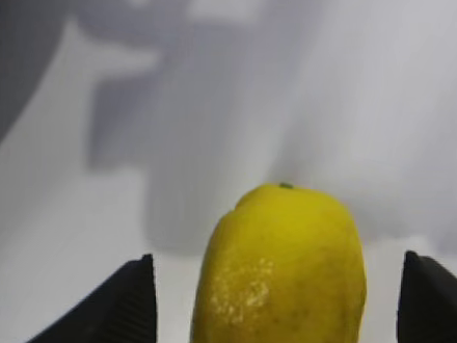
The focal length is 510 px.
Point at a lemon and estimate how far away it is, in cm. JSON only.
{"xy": [280, 294], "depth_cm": 11.0}
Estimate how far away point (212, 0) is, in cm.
17.2
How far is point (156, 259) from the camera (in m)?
0.164
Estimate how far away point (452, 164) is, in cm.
16.1
